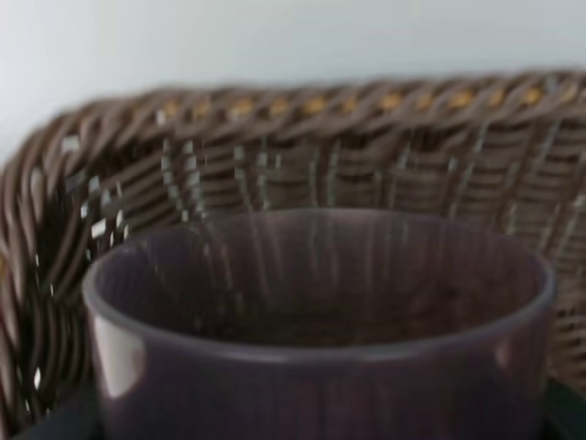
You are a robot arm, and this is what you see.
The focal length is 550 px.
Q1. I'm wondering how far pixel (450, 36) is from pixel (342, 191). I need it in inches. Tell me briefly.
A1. Straight line: 3.1 in.

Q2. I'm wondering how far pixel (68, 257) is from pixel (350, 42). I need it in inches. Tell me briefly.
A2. Straight line: 5.1 in.

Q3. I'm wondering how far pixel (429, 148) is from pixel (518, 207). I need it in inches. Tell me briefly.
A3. Straight line: 1.8 in.

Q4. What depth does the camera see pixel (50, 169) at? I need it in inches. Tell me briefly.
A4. Maybe 5.5 in.

